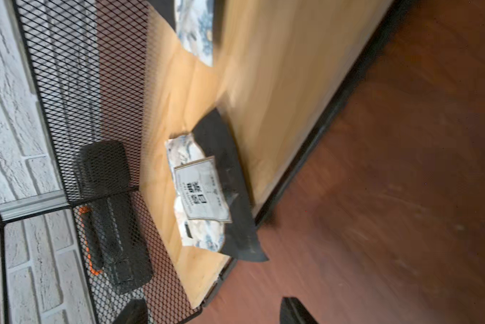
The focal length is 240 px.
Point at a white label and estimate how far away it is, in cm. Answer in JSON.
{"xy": [198, 186], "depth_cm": 16.1}
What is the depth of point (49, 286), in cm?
54.3
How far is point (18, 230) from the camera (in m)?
0.585
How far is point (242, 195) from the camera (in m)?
0.133
